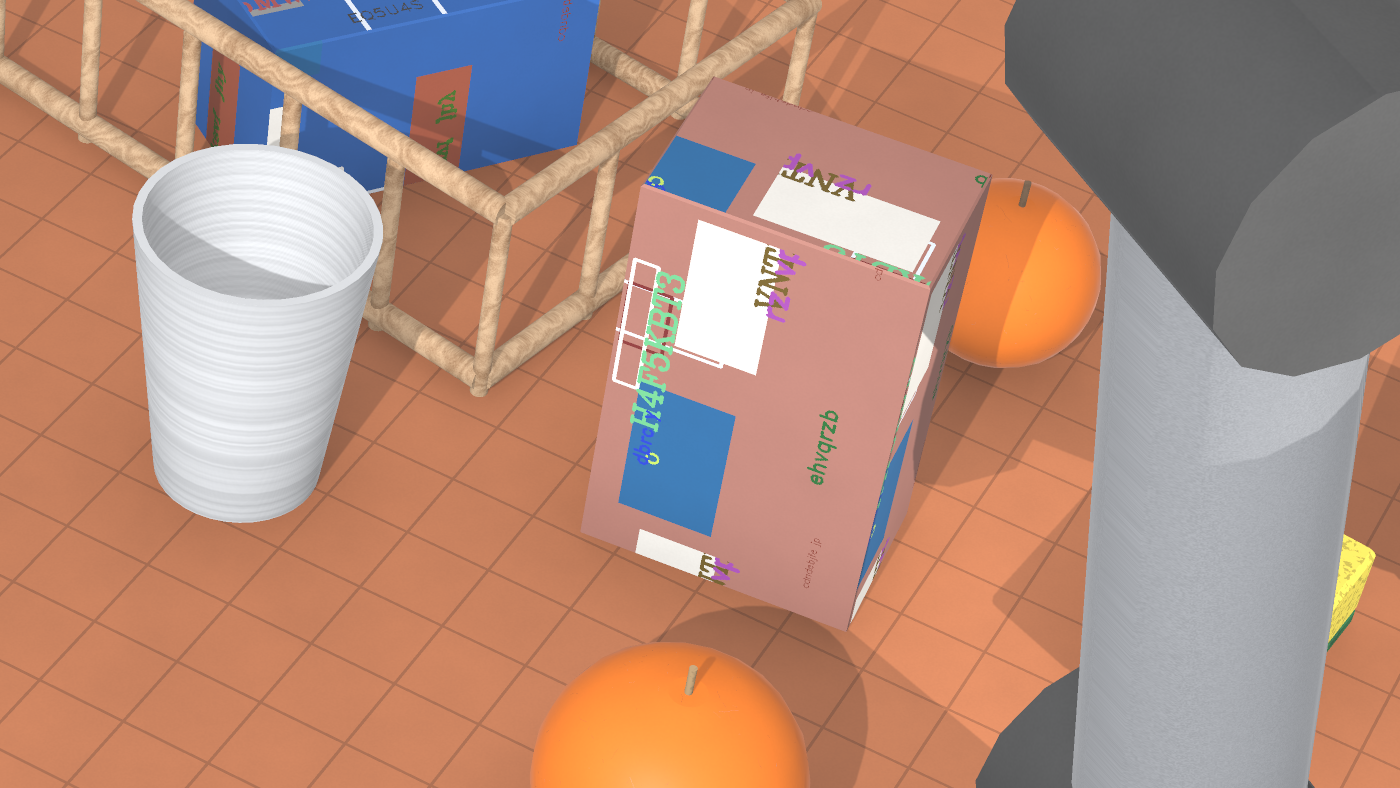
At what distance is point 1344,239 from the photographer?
30.17 inches

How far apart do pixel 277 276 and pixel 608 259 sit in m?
0.16

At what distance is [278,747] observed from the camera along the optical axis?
46.73 inches

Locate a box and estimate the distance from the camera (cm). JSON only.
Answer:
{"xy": [780, 349], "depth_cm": 119.5}

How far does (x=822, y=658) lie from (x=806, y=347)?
0.382 feet

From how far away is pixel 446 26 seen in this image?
135.1 cm

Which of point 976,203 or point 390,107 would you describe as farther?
point 390,107

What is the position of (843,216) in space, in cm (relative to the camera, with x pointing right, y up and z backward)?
(4.4, 5.4, -117.8)

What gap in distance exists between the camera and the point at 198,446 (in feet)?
4.04

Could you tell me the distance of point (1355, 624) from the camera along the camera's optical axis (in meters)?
1.30

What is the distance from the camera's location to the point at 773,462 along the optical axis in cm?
122.5

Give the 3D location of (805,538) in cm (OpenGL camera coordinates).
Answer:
(3.4, -4.7, -124.0)

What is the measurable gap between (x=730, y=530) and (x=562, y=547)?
5.9 cm

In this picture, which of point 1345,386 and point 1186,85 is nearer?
point 1186,85

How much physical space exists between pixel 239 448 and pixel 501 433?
11.1 centimetres

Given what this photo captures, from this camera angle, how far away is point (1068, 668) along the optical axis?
126.2cm

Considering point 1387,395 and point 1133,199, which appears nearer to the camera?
point 1133,199

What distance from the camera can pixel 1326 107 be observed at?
0.74 metres
